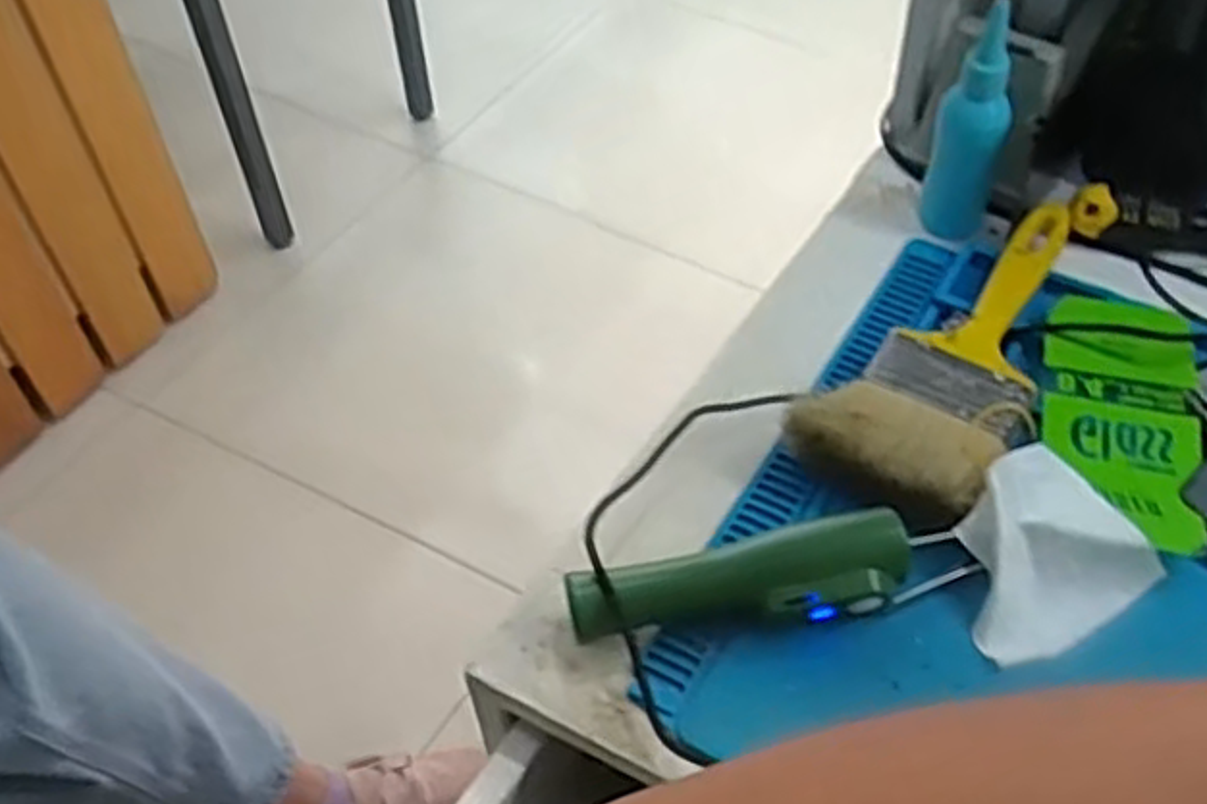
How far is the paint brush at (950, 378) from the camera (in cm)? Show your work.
Edge pixels: (786, 440), (1073, 210)
Physical size across the line of sight ≈ 17.3 cm
Size in the image = √((1073 - 786)² + (440 - 210)²) = 368 px
Focal length ≈ 1150 px
Depth = focal length · physical size / size in the image = 1150 · 17.3 / 368 = 54.1 cm
